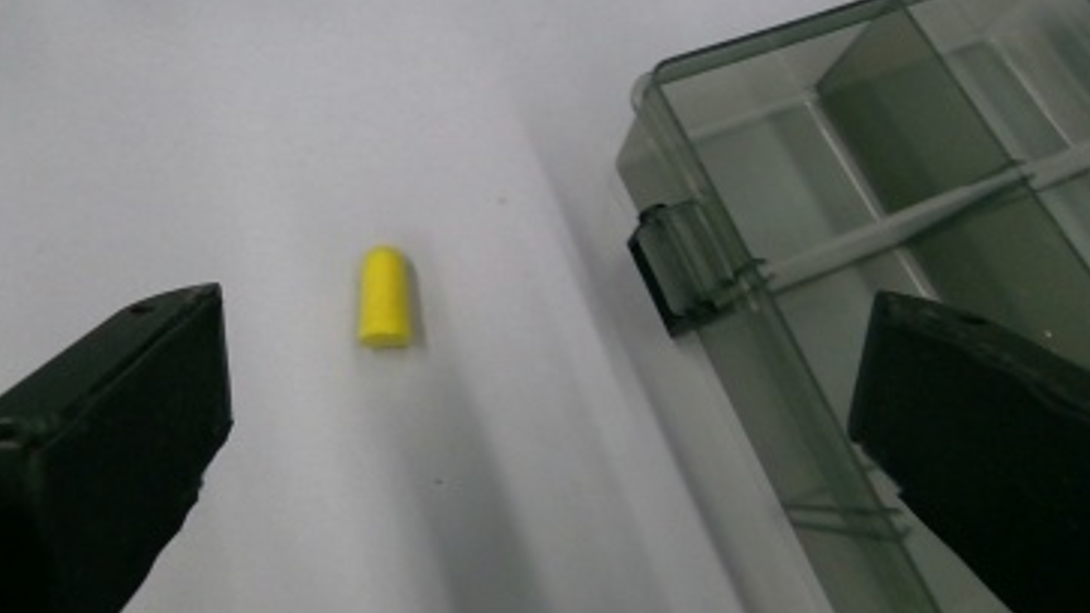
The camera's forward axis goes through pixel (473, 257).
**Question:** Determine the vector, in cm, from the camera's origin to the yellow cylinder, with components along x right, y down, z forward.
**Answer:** (-2.1, 0.9, 15.6)

